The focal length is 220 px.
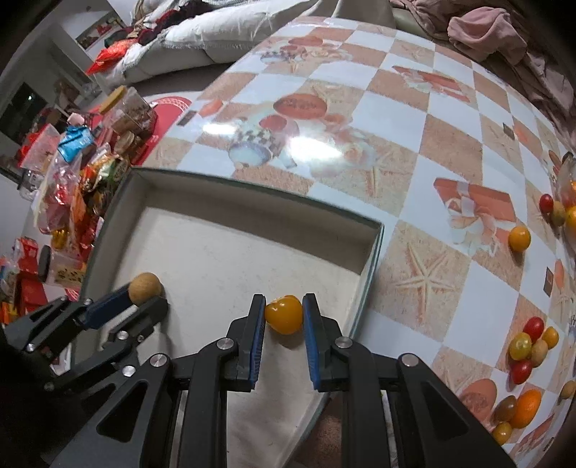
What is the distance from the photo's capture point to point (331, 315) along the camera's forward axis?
12.9 centimetres

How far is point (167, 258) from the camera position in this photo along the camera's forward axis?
162mm

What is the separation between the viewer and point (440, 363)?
0.344ft

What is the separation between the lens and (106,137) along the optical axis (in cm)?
52.4

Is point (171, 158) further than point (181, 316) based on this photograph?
Yes

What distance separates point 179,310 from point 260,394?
8.3 cm

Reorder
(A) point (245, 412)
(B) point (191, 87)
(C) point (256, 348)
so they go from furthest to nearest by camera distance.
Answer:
(B) point (191, 87)
(A) point (245, 412)
(C) point (256, 348)

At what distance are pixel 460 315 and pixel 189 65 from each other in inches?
69.45

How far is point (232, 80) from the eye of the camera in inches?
8.65

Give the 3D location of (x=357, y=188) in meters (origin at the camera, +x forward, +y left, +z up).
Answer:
(0.149, -0.053, 0.041)

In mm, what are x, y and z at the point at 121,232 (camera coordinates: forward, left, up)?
(169, 153, 13)

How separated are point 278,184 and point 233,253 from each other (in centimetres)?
6.2

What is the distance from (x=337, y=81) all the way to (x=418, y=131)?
10.2 centimetres

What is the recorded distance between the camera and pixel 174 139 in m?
0.208

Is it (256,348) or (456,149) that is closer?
(256,348)

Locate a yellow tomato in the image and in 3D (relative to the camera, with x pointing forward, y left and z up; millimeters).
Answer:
[284, 313], at (110, -1, -35)

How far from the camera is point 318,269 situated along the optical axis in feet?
0.454

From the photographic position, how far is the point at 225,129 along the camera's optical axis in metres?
0.193
